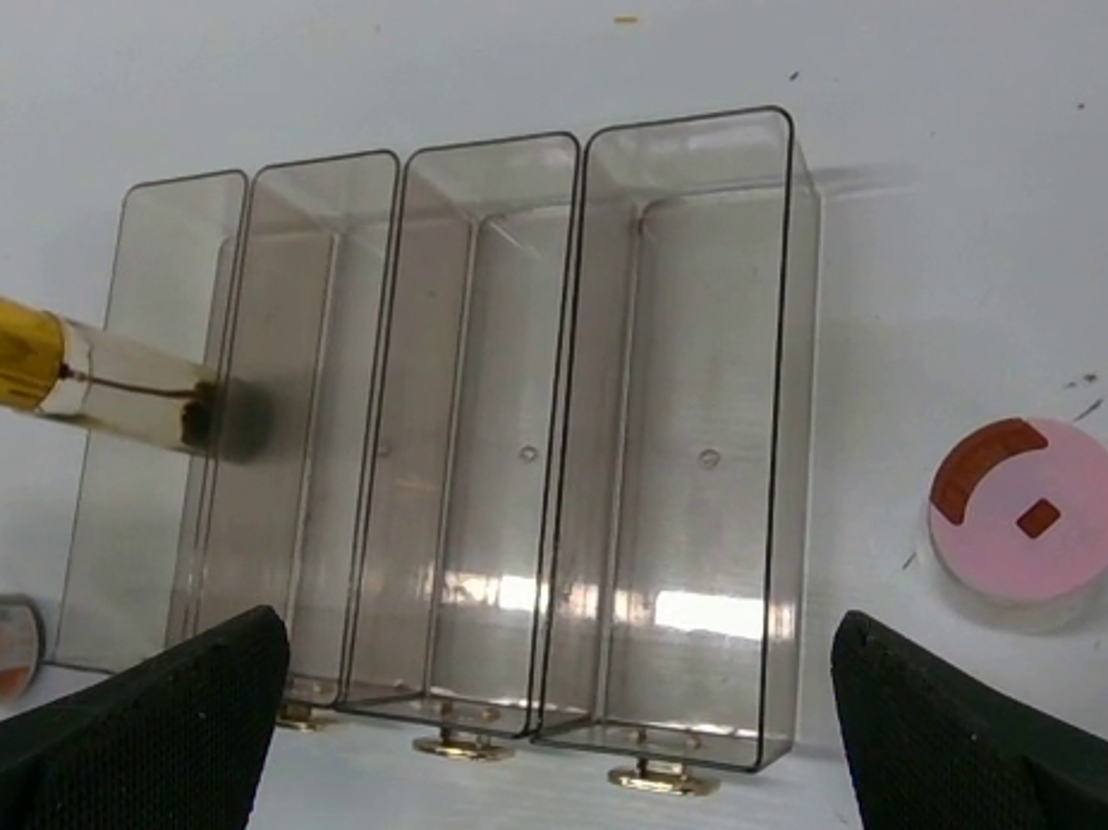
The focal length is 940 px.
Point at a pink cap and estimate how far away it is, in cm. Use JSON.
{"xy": [1032, 496], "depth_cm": 23.5}
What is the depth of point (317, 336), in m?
0.462
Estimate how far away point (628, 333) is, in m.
0.401
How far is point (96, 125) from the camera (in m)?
0.547
